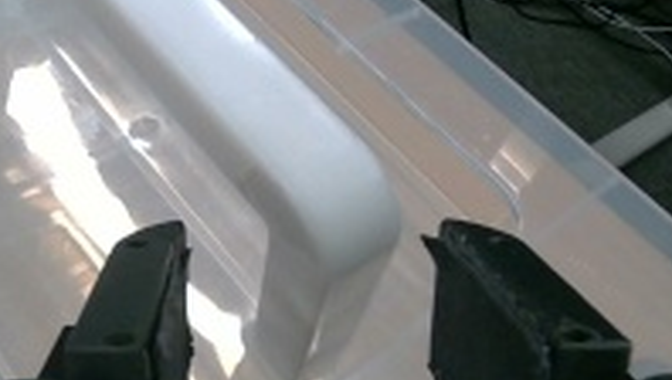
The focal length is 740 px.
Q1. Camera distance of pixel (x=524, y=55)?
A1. 1.68 m

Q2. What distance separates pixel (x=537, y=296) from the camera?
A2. 0.09 m

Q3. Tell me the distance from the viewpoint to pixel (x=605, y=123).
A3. 1.61 m

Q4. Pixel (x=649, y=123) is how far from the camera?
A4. 1.60 m

